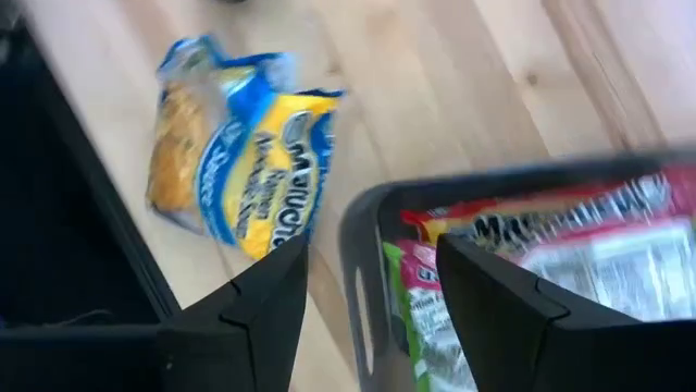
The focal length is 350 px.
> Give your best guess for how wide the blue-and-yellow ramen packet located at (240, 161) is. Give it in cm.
9.6 cm
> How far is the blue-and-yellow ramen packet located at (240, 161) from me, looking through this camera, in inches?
6.9 in
